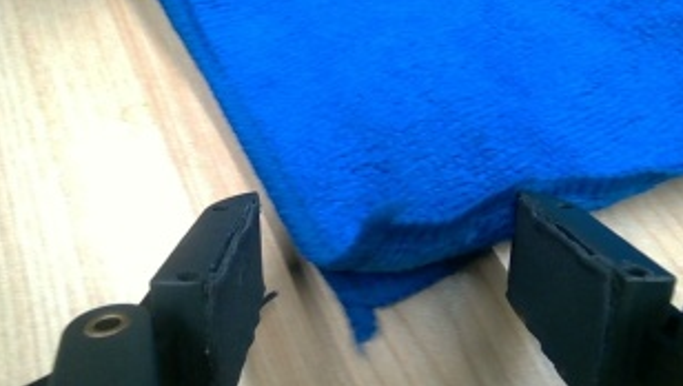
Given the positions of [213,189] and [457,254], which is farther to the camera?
[213,189]

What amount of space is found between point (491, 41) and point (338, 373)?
0.295ft

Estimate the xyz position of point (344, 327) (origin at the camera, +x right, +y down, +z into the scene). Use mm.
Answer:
(1, 29, 104)

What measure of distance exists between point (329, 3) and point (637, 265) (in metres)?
0.101

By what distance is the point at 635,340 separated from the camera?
0.065m

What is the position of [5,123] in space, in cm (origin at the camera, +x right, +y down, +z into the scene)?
(-8.9, -1.8, 12.7)

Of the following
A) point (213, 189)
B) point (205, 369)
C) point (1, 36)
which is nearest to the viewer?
point (205, 369)

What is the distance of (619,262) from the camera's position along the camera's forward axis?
66 mm

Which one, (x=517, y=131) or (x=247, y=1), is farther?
(x=247, y=1)

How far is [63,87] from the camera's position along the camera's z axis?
132 mm

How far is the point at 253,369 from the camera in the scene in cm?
10.1

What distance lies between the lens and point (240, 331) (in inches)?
3.02

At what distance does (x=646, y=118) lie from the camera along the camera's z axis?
0.109 metres

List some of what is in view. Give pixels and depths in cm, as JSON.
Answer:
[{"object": "towel", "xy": [373, 260], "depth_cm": 9.2}]

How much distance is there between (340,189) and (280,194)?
0.012 metres

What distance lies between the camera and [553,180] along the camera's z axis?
100mm

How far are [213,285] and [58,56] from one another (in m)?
0.108

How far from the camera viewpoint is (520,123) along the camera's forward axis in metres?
0.108
